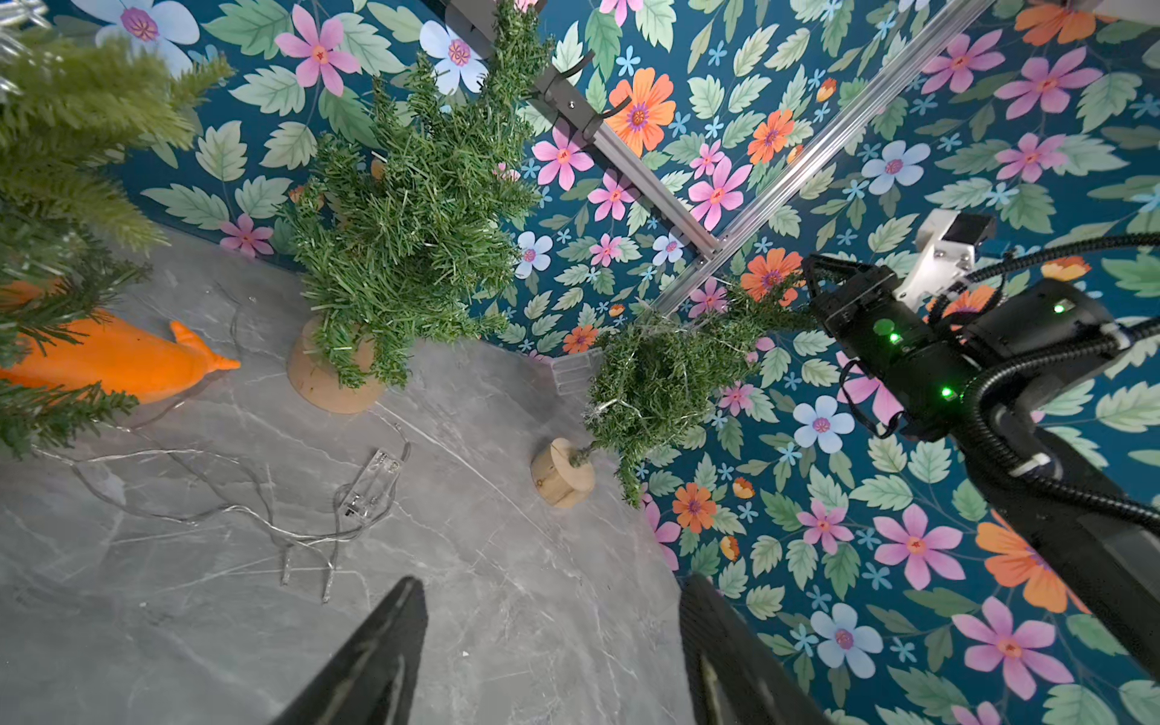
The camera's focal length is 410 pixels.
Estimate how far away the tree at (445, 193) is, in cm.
34.7
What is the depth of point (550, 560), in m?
0.55
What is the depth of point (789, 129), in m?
0.71
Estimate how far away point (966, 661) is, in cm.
52.3
